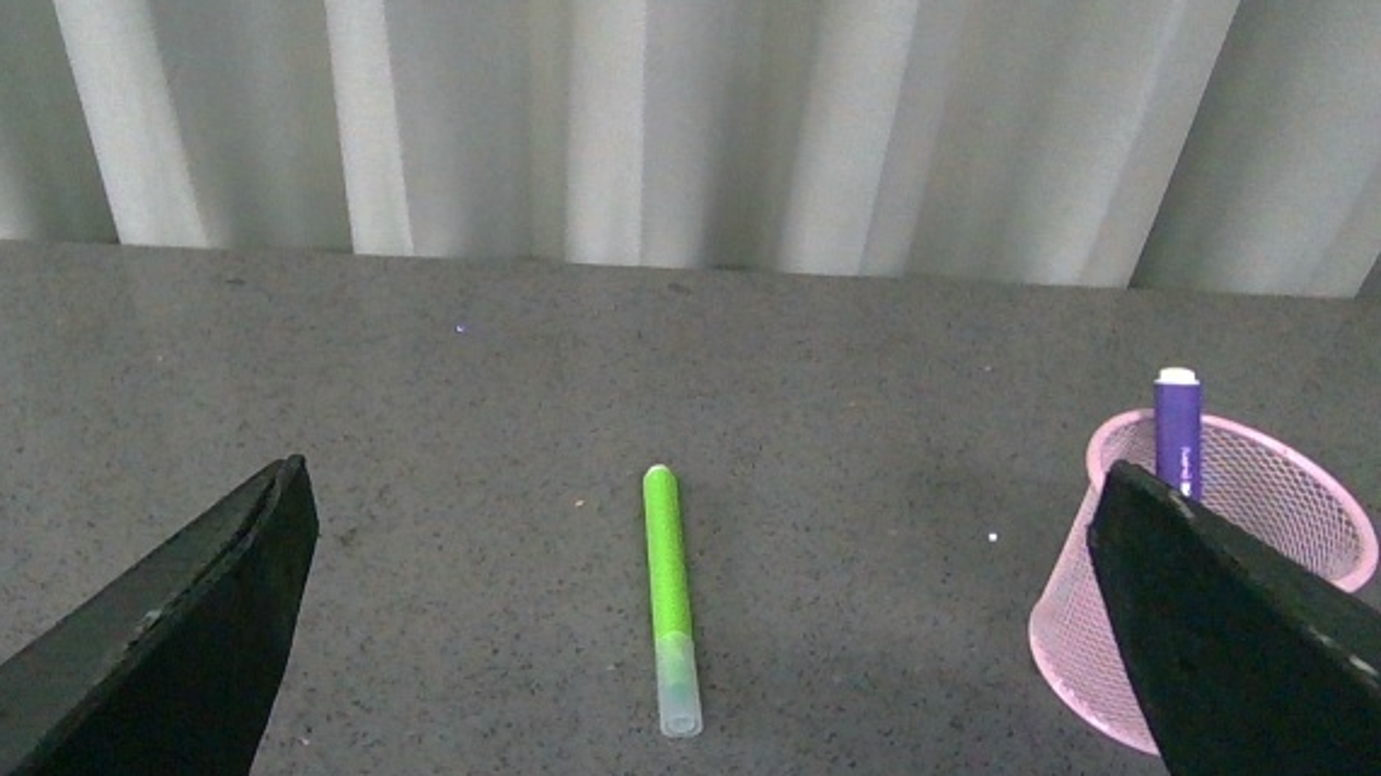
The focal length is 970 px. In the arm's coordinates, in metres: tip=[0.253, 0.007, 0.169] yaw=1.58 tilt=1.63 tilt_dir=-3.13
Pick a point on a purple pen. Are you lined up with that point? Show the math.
Purple pen: at (1179, 397)
Going straight down, the gripper lands: below the image
Error right in the image: about 0.208 m
Error up in the image: about 0.221 m
Image right, in the arm's axes = (cos(yaw), sin(yaw)) = (cos(1.58), sin(1.58)) = (-0.009, 1.000)
Image up, in the arm's axes = (-sin(yaw), cos(yaw)) = (-1.000, -0.009)
Move = error right * image right + error up * image up = 0.208 * (-0.009, 1.000) + 0.221 * (-1.000, -0.009) = (-0.223, 0.206) m
Goal = tip + move = (0.253, 0.007) + (-0.223, 0.206) = (0.030, 0.213) m
Distance to move = sqrt((-0.223)^2 + 0.206^2) = 0.304 m
Lined up (within 0.02 m)? 0.304 >= 0.02, so no
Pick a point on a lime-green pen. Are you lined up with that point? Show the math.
Lime-green pen: at (663, 518)
Going straight down, the gripper lands: below the image
Error right in the image: about 0.023 m
Error up in the image: about 0.268 m
Image right, in the arm's axes = (cos(yaw), sin(yaw)) = (cos(1.58), sin(1.58)) = (-0.009, 1.000)
Image up, in the arm's axes = (-sin(yaw), cos(yaw)) = (-1.000, -0.009)
Move = error right * image right + error up * image up = 0.023 * (-0.009, 1.000) + 0.268 * (-1.000, -0.009) = (-0.268, 0.021) m
Goal = tip + move = (0.253, 0.007) + (-0.268, 0.021) = (-0.015, 0.028) m
Distance to move = sqrt((-0.268)^2 + 0.021^2) = 0.269 m
Lined up (within 0.02 m)? 0.269 >= 0.02, so no
